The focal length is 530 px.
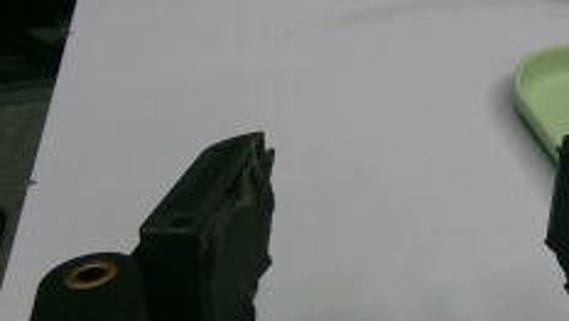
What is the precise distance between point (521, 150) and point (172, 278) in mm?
193

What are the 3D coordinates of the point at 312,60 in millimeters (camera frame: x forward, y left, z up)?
(291, -16, 55)

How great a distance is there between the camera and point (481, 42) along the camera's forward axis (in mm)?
287

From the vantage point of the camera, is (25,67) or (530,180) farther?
(25,67)

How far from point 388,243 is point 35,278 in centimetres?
13.1

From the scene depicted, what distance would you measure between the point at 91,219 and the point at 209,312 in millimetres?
164

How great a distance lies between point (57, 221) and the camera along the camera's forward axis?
0.750 feet

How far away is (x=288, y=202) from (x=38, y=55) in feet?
4.269

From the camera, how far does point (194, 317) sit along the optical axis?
3.01 inches

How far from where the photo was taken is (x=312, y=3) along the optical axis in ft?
1.098

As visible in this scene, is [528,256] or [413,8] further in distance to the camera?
[413,8]

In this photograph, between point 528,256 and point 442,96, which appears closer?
point 528,256

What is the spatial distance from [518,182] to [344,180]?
7.3 cm

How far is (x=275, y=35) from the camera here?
31.2cm

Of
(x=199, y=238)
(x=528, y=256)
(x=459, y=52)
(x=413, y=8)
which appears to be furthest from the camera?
(x=413, y=8)

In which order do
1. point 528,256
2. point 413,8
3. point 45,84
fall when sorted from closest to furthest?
point 528,256 < point 413,8 < point 45,84

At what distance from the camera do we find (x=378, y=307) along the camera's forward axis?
0.594 ft

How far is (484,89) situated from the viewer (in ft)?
0.846

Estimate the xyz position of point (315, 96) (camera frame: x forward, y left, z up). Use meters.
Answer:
(0.267, -0.016, 0.032)

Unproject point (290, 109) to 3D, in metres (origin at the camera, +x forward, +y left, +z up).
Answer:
(0.262, -0.004, 0.025)

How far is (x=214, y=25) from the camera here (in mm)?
326

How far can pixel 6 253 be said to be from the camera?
1089 mm
